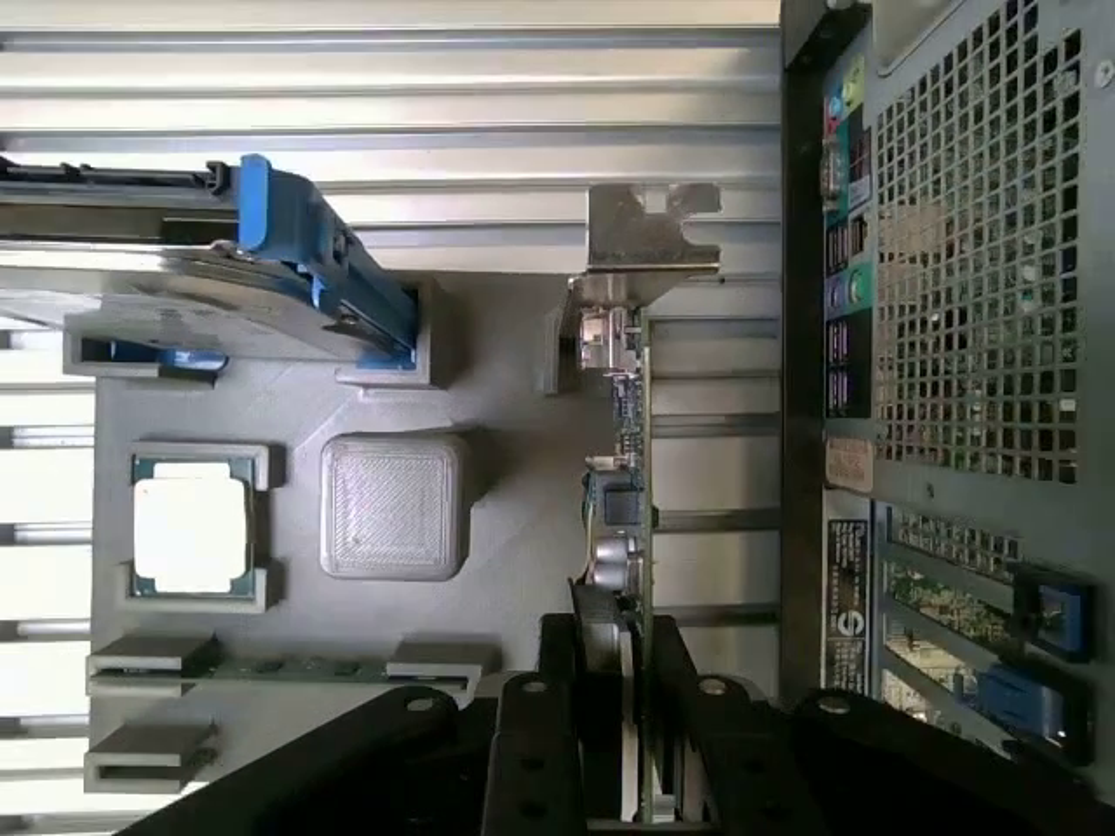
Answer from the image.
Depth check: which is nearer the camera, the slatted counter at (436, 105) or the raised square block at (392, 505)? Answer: raised square block
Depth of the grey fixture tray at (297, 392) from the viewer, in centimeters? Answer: 27.2
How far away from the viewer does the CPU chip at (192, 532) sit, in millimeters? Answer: 255
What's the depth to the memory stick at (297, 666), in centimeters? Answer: 26.5
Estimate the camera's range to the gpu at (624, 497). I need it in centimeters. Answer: 14.5
